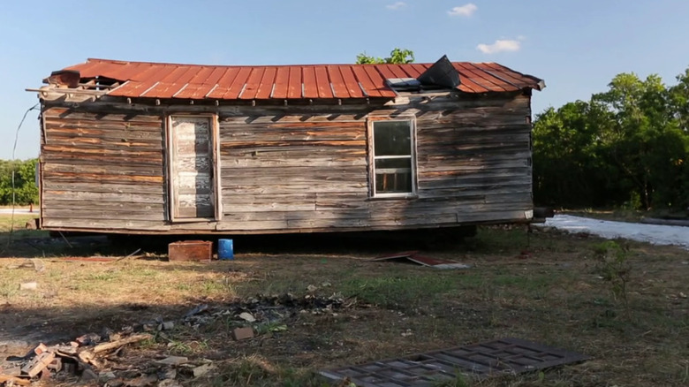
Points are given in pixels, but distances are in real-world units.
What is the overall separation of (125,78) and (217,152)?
9.16ft

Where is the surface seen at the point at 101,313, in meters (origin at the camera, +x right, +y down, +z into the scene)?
(-2.68, 1.32, 5.95)

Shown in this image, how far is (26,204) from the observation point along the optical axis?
31.5m

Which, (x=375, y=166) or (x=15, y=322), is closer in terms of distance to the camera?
(x=15, y=322)

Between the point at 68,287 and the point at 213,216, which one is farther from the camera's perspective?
the point at 213,216

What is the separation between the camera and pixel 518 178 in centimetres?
1111

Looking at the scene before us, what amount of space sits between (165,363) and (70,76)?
337 inches

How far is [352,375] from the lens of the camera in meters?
3.80

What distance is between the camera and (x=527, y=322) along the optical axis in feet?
17.2

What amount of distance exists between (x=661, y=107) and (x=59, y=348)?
26722mm

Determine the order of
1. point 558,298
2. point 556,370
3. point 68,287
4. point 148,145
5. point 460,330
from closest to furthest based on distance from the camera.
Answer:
point 556,370 → point 460,330 → point 558,298 → point 68,287 → point 148,145

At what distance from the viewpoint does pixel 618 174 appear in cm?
2288

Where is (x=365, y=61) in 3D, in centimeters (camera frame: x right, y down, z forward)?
(110, -700, 2859)

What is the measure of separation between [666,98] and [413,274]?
22019 millimetres

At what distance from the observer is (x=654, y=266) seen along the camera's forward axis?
28.3 feet

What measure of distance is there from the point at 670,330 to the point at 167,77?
1082 cm

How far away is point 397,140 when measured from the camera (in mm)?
11141

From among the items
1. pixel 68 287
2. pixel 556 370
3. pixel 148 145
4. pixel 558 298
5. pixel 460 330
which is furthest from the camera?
pixel 148 145

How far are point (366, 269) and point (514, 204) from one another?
3.93 meters

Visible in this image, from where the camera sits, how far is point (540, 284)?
7031 millimetres

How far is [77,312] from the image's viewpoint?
606 cm

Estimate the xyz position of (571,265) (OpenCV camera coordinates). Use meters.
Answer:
(3.78, 1.20, 8.98)

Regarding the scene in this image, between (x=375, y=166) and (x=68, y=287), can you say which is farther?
(x=375, y=166)
